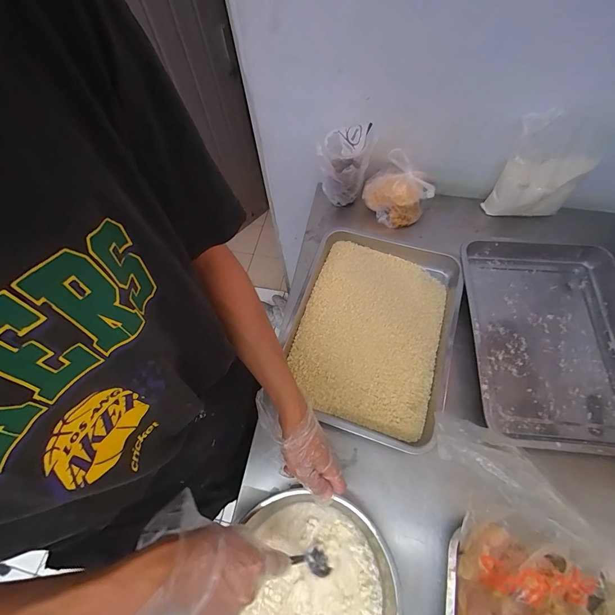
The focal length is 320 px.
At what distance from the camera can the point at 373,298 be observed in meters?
0.62

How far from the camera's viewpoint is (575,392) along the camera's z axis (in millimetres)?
552

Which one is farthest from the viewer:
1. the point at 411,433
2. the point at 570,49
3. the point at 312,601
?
the point at 411,433

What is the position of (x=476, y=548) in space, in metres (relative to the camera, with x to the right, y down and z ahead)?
(0.226, 0.322, 0.424)

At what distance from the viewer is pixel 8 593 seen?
0.838 ft

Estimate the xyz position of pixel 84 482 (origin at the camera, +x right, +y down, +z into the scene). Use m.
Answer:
(-0.168, 0.131, 0.238)

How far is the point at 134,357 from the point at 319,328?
38.7 cm

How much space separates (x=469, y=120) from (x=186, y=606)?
842 mm

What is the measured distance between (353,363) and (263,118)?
60.2 centimetres

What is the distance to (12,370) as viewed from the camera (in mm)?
167

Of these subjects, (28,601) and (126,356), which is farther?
(28,601)

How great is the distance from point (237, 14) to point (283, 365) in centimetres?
62.9

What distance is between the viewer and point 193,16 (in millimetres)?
1064

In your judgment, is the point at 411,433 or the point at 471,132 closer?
the point at 411,433

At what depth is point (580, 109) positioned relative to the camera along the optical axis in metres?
0.51

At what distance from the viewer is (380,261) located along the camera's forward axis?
66.9 centimetres

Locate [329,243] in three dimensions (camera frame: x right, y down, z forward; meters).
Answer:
(0.047, -0.138, 0.685)

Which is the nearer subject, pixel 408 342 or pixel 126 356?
pixel 126 356

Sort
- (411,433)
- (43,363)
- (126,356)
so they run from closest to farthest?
(43,363), (126,356), (411,433)

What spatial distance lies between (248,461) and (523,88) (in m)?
0.72

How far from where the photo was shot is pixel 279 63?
1.953 feet

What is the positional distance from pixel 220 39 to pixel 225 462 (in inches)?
50.74

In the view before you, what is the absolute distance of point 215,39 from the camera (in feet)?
3.53
